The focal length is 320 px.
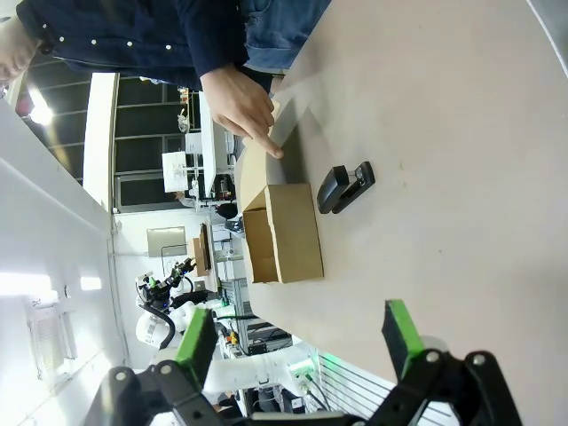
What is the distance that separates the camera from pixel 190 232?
20.420 feet

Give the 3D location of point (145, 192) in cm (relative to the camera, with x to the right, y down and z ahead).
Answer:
(-280.3, -57.2, 610.7)

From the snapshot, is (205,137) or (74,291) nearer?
(205,137)

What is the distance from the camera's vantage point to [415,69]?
30.6cm

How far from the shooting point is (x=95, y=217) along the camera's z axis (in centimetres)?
472.6

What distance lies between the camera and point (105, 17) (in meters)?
0.508

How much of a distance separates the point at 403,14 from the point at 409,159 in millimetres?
175

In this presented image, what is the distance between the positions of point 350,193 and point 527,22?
1.079ft

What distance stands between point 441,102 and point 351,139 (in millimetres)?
181

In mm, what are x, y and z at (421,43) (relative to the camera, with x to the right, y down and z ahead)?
(149, -192, 288)

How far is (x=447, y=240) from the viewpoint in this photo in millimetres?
297

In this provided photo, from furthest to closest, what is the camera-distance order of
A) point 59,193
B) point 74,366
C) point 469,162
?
point 59,193 > point 74,366 > point 469,162

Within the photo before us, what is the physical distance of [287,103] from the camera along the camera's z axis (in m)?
0.669

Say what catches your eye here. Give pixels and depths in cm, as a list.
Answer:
- box (293, 232): 57.7 cm

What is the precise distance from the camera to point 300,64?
1.920 ft

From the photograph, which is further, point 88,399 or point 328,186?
point 88,399

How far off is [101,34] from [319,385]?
3.816 feet

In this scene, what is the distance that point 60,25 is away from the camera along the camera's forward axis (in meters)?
0.491
